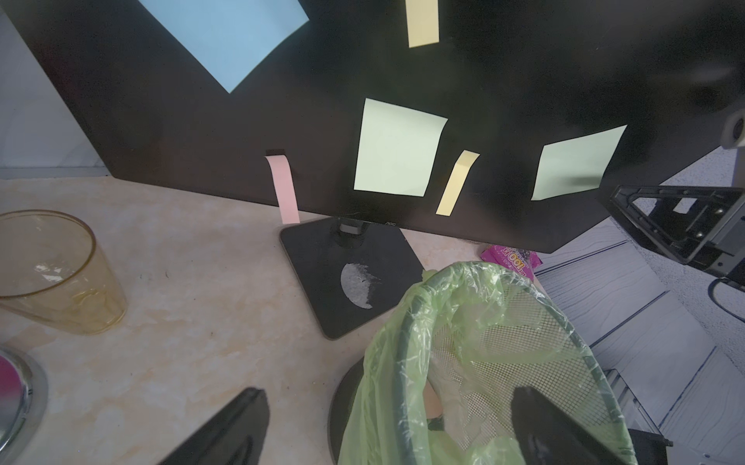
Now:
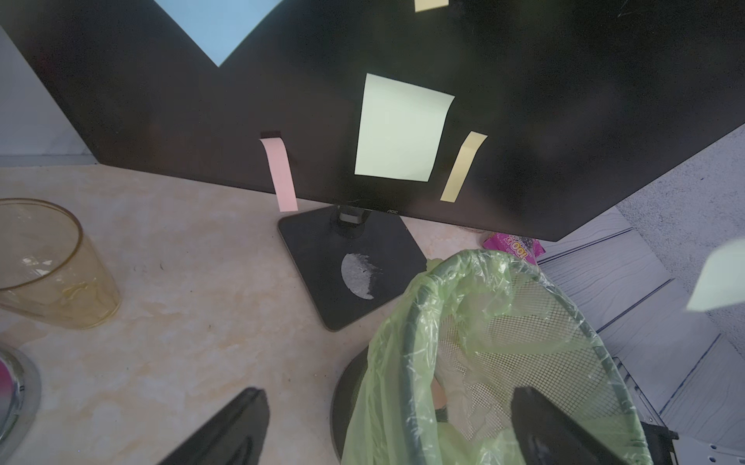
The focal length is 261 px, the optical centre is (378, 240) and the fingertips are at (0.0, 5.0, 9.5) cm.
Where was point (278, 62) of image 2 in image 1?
[284, 88]
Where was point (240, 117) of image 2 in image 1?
[247, 136]
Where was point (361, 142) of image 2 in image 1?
[360, 160]
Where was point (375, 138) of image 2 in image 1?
[373, 157]
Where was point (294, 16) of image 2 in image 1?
[300, 48]
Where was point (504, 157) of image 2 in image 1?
[497, 174]
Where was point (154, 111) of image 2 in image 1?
[167, 130]
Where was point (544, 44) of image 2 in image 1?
[530, 72]
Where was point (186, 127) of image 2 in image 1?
[195, 145]
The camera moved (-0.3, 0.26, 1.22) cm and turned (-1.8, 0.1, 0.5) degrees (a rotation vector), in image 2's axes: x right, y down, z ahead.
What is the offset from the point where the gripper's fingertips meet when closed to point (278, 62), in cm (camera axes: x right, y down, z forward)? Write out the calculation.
Same point in image 1: (284, 88)
Lens distortion: small, but non-square pixels can throw off triangulation
Depth ≈ 18.7 cm
Right of the camera ≈ -7.2 cm
Down from the camera ≈ -12.0 cm
From the fingertips = (right, down, depth) - fingertips = (-7.2, -12.0, 18.7) - (0.0, 5.0, 9.5) = (-7.2, -17.0, 9.2) cm
Between the fingers? no
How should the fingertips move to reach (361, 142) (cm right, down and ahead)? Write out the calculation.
Same point in image 1: (360, 160)
Lens distortion: small
With the camera's turn undone = (360, 160) rotated by (1.8, -0.1, -0.5) degrees = (359, 151)
Shift in y = 151 - 142 = 9 px, too small to triangulate
Depth ≈ 22.6 cm
Right of the camera ≈ -1.4 cm
Down from the camera ≈ -8.0 cm
From the fingertips = (right, down, depth) - fingertips = (-1.4, -8.0, 22.6) - (0.0, 5.0, 9.5) = (-1.4, -13.0, 13.1) cm
Between the fingers? no
